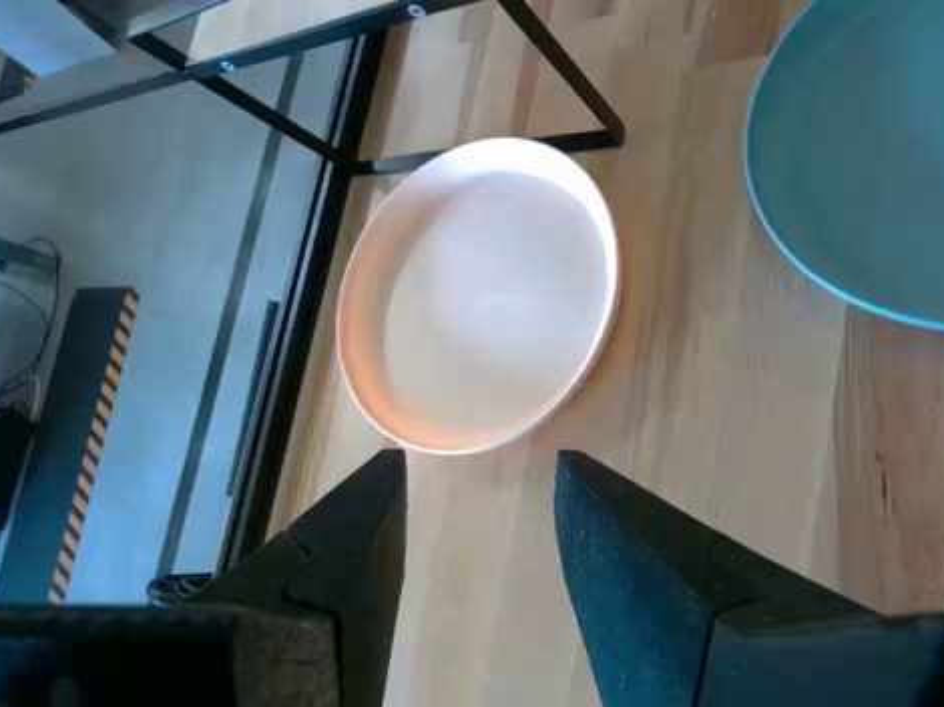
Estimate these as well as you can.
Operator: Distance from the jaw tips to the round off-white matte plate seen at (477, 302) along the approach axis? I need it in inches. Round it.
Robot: 11 inches
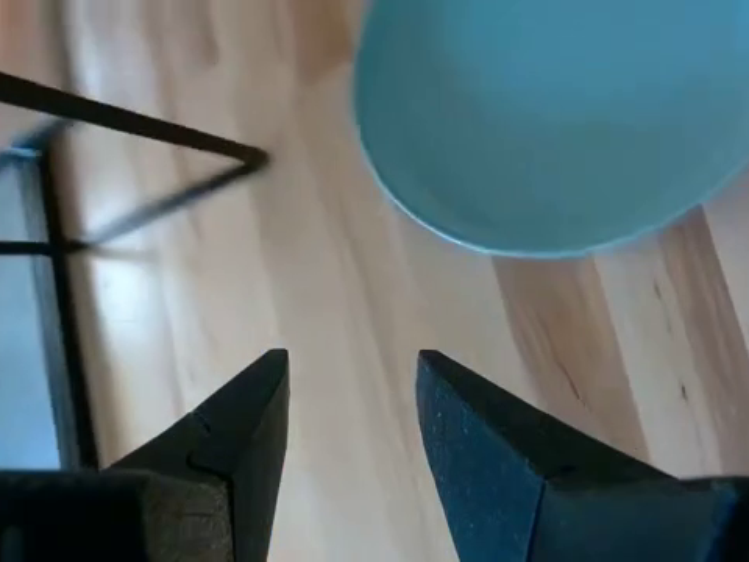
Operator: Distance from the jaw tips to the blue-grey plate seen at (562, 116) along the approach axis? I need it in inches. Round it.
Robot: 6 inches
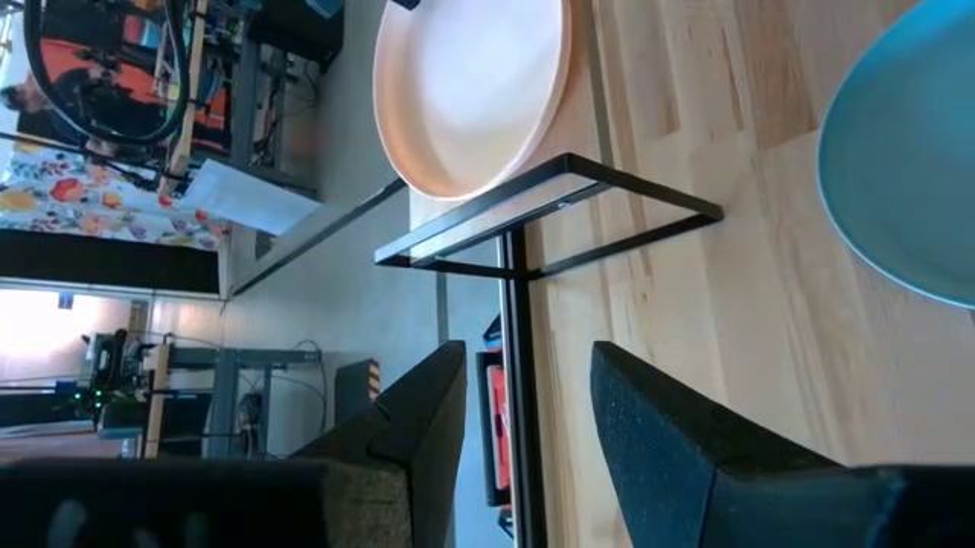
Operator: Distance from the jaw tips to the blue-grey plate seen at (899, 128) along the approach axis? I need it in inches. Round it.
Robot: 8 inches
